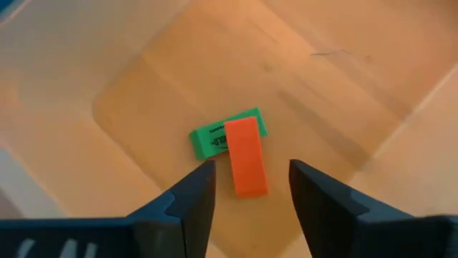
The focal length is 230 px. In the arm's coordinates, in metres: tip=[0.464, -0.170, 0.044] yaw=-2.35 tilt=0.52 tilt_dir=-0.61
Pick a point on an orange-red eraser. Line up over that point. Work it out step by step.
Orange-red eraser: at (242, 132)
Where the gripper would land: (256, 168)
Gap right in the image ≈ -0.008 m
Gap up in the image ≈ 0.022 m
Image right, in the arm's axes = (cos(yaw), sin(yaw)) = (cos(-2.35), sin(-2.35)) = (-0.703, -0.711)
Image up, in the arm's axes = (-sin(yaw), cos(yaw)) = (0.711, -0.703)
Move = gap right * image right + gap up * image up = -0.008 * (-0.703, -0.711) + 0.022 * (0.711, -0.703) = (0.021, -0.010) m
New position = tip + move = (0.464, -0.170) + (0.021, -0.010) = (0.485, -0.180) m
Length of the move = sqrt(0.021^2 + (-0.010)^2) = 0.023 m
Lined up to begin with (within 0.02 m)? 0.023 >= 0.02, so no
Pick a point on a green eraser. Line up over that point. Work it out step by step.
Green eraser: at (207, 136)
Where the gripper would land: (256, 168)
Gap right in the image ≈ -0.030 m
Gap up in the image ≈ 0.021 m
Image right, in the arm's axes = (cos(yaw), sin(yaw)) = (cos(-2.35), sin(-2.35)) = (-0.703, -0.711)
Image up, in the arm's axes = (-sin(yaw), cos(yaw)) = (0.711, -0.703)
Move = gap right * image right + gap up * image up = -0.030 * (-0.703, -0.711) + 0.021 * (0.711, -0.703) = (0.036, 0.007) m
New position = tip + move = (0.464, -0.170) + (0.036, 0.007) = (0.500, -0.163) m
Length of the move = sqrt(0.036^2 + 0.007^2) = 0.037 m
Lined up to begin with (within 0.02 m)? 0.037 >= 0.02, so no
